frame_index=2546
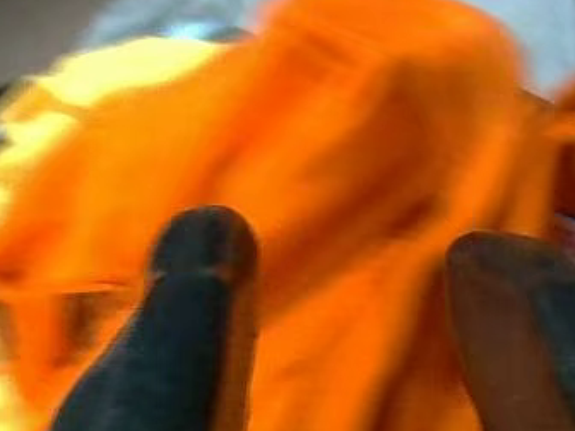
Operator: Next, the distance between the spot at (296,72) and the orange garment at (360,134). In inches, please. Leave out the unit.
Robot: 1.7
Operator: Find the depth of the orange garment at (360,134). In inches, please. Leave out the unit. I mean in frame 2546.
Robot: 5.9
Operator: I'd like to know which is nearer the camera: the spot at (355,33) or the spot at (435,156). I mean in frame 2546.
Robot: spot at (435,156)
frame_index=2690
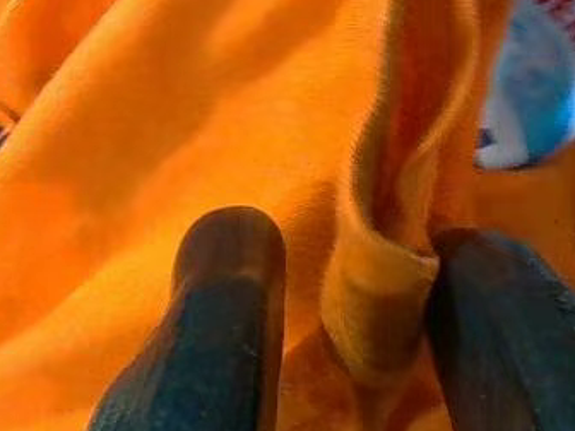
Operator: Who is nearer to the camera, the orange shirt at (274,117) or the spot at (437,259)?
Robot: spot at (437,259)
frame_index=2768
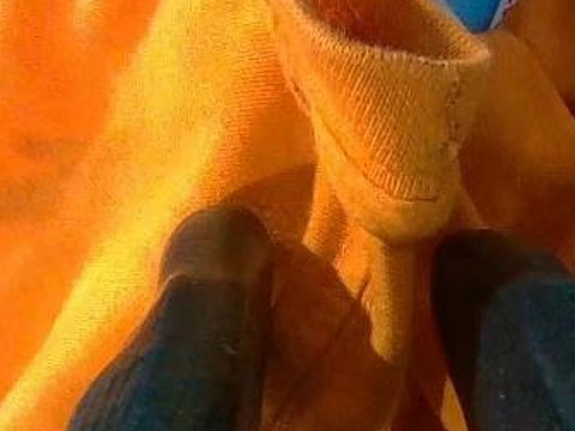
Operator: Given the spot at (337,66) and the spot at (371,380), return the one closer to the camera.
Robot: spot at (337,66)
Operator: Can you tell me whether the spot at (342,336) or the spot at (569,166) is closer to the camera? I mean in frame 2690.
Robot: spot at (342,336)
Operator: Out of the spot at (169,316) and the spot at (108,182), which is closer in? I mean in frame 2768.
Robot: spot at (169,316)
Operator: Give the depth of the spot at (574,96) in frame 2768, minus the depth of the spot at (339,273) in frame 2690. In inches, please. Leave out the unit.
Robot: 2.2
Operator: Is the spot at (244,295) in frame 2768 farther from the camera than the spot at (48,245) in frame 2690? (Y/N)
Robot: N
